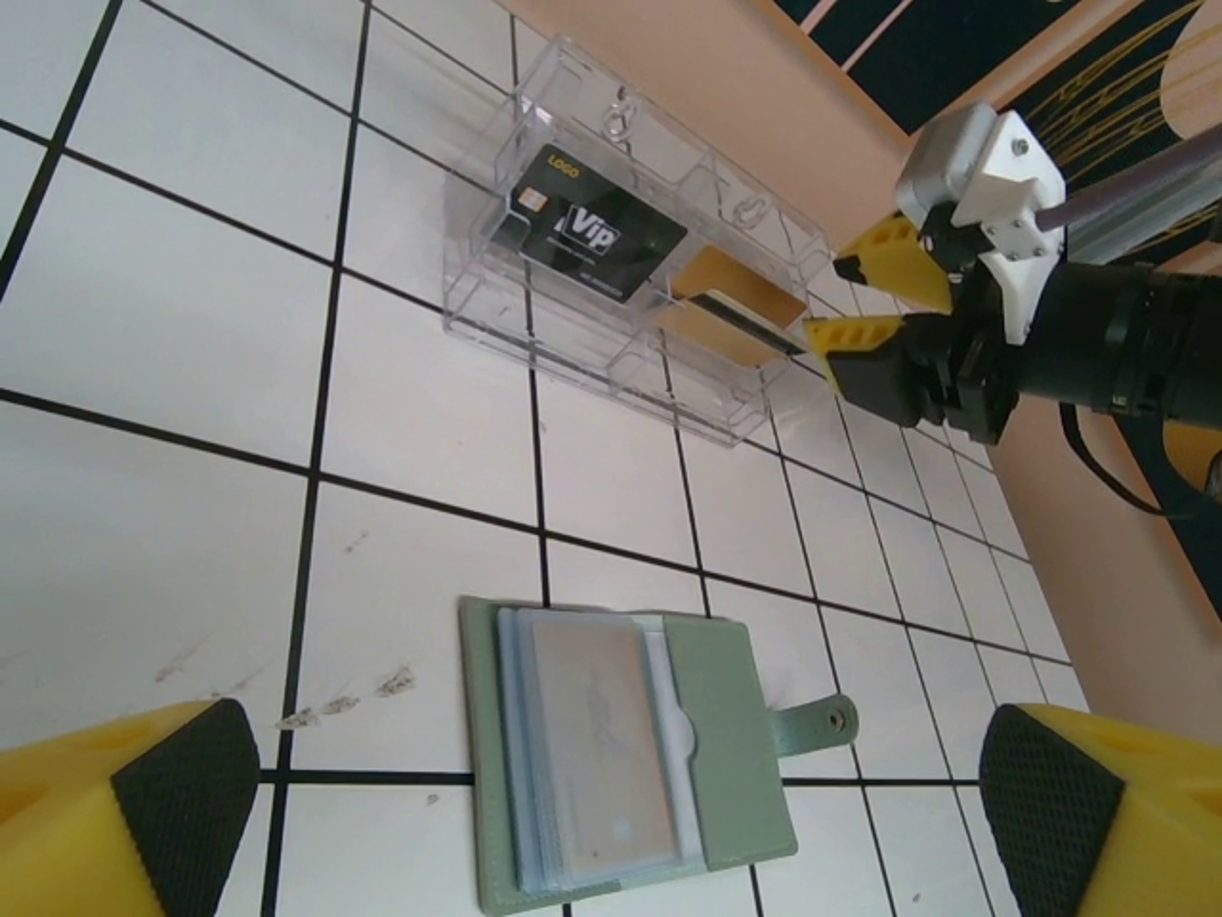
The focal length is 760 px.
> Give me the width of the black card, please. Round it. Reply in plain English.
The span of the black card from edge to edge is 2in.
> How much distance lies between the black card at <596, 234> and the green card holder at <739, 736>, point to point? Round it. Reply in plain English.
From the black card at <596, 234> to the green card holder at <739, 736> it is 10in.
